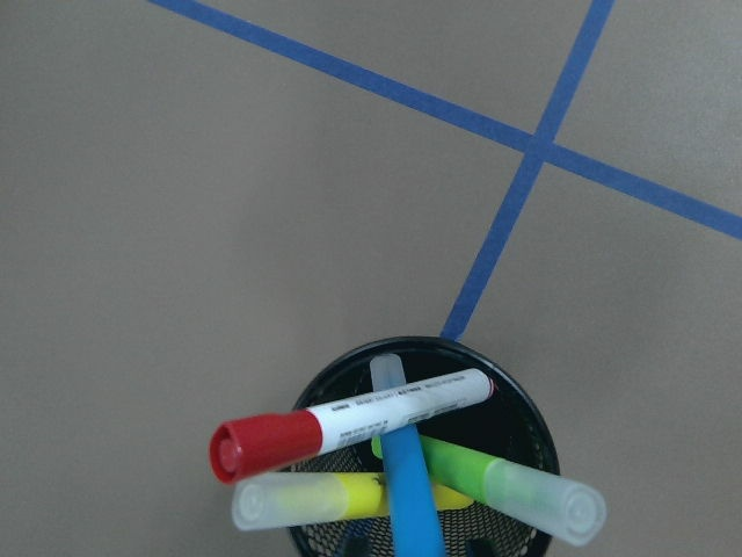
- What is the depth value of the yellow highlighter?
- around 0.142 m
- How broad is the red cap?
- around 0.013 m
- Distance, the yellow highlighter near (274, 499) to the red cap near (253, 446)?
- around 0.026 m
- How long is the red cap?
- around 0.027 m
